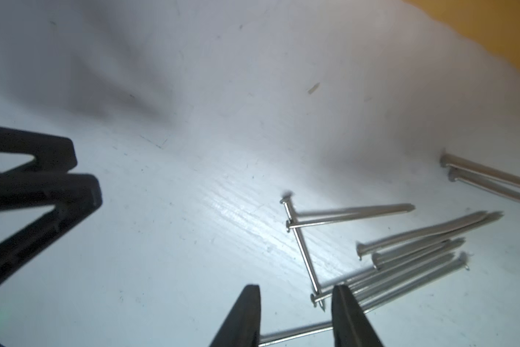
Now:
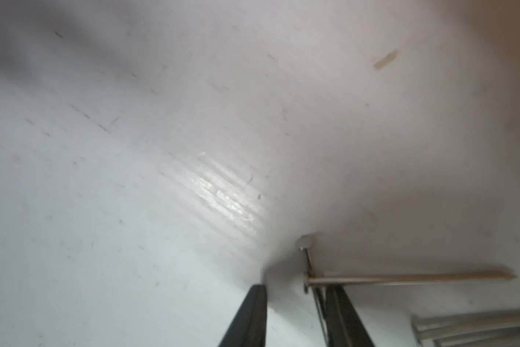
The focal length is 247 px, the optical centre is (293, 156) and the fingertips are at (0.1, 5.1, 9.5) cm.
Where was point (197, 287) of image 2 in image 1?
[221, 240]
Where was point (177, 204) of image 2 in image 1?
[204, 188]
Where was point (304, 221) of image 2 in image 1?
[281, 188]
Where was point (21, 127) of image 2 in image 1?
[110, 152]
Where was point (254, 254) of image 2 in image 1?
[254, 213]
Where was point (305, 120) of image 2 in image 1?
[273, 128]
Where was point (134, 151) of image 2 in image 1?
[177, 158]
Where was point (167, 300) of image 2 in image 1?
[203, 252]
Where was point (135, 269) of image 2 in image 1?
[181, 233]
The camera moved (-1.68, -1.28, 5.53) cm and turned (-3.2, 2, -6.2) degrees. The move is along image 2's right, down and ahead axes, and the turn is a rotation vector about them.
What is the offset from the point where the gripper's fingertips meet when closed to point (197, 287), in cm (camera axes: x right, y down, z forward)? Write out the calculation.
In image 1: (221, 240)
Lens distortion: small
Without the rotation = (221, 240) rotated by (3.2, -2, 6.2) degrees = (205, 217)
Shift in y = 217 − 287 = -70 px
Pixels from centre = 217 − 156 = 61 px
Depth = (focal length × move down − pixels from centre × move ahead) / shift = (247 × (-1.28) − 61 × 5.53) / (-70) = (-316.16 − 337.33) / (-70) = -653.49 / (-70) = 9.3 cm
Right of the camera ≈ -3.7 cm
Down from the camera ≈ 4.6 cm
From the fingertips = (right, down, depth) − fingertips = (-3.7, 4.6, 9.3) − (0.1, 5.1, 9.5) = (-3.8, -0.5, -0.2) cm
Would closing now pinch that exact spot? maybe
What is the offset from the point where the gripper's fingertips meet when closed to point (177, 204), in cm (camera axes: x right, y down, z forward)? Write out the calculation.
In image 1: (204, 188)
Lens distortion: small
Without the rotation = (204, 188) rotated by (3.2, -2, 6.2) degrees = (192, 164)
Shift in y = 164 − 204 = -40 px
Pixels from centre = 164 − 156 = 8 px
Depth = (focal length × move down − pixels from centre × move ahead) / shift = (247 × (-1.28) − 8 × 5.53) / (-40) = (-316.16 − 44.24) / (-40) = -360.4 / (-40) = 9.0 cm
Right of the camera ≈ -4.2 cm
Down from the camera ≈ 1.6 cm
From the fingertips = (right, down, depth) − fingertips = (-4.2, 1.6, 9.0) − (0.1, 5.1, 9.5) = (-4.3, -3.5, -0.5) cm
Would closing now pinch that exact spot? no
